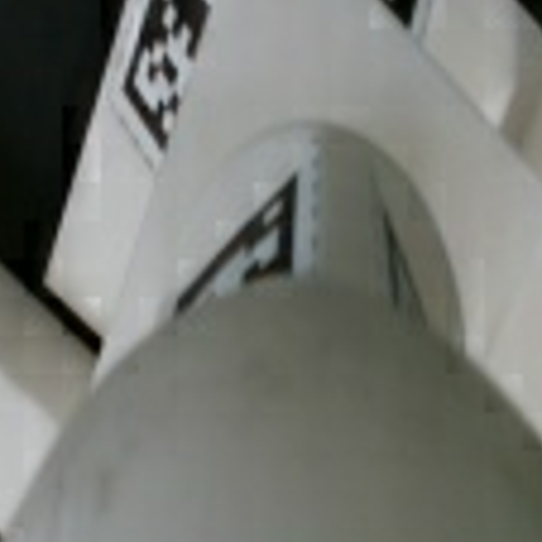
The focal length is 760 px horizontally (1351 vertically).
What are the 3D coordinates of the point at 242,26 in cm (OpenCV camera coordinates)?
(-0.4, -2.1, 11.8)

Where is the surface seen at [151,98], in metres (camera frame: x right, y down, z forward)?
(-0.026, -0.021, 0.166)

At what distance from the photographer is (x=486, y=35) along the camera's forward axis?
0.170m

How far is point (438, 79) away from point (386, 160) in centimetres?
1.1

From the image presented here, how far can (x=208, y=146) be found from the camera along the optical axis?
0.121 meters

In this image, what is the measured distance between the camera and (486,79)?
6.66 inches

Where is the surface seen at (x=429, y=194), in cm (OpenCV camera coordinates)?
(2.5, -0.7, 12.4)

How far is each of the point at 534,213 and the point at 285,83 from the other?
4.2 cm

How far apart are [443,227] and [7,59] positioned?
0.354 ft

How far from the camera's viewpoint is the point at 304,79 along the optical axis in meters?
0.120

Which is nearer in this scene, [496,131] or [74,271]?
[496,131]

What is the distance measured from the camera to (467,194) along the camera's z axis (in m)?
0.124

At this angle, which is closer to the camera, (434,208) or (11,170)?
(434,208)

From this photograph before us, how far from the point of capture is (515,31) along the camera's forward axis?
0.568ft

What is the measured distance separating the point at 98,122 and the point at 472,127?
87 mm

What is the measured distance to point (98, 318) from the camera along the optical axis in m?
0.176

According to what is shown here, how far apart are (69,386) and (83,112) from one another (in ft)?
0.129

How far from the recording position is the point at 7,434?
16.1 cm

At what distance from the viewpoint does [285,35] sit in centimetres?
11.9

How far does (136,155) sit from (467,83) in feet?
0.238

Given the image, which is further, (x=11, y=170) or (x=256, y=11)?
(x=11, y=170)
